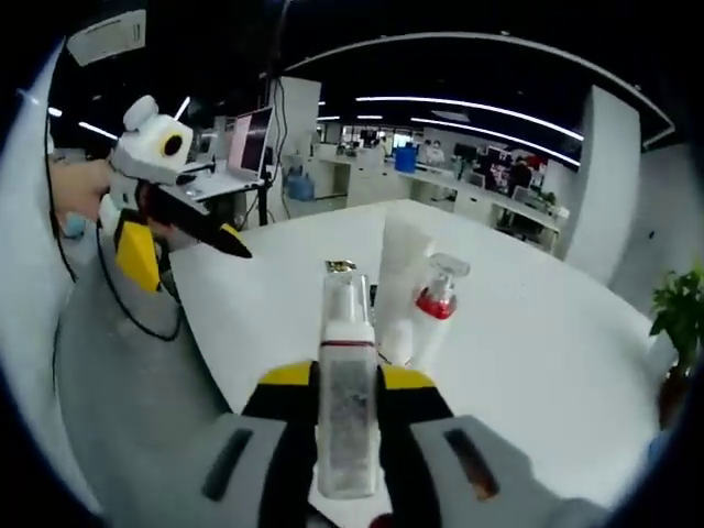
How much is the distance from the surface at 314,383 to the surface at 188,340? A rough figure will do. Answer: Roughly 300 millimetres
What's the camera depth reading for the surface at 404,358? A rough figure will do. Answer: Roughly 193 millimetres
Quick one: depth of the surface at 372,440? A rough figure will do. Answer: Roughly 81 millimetres
If you stretched a string from the surface at 372,440 straight to the surface at 404,358, how long would it be? A rough figure will do. Answer: Roughly 119 millimetres
Of the surface at 314,383 and the surface at 447,117, which has the smaller depth? Answer: The surface at 314,383
how far away is the surface at 283,362 from the camera in this shot
A rough figure will do. Answer: Roughly 273 millimetres
Would you say the surface at 298,372 or the surface at 188,340 is farther from the camera? Answer: The surface at 188,340
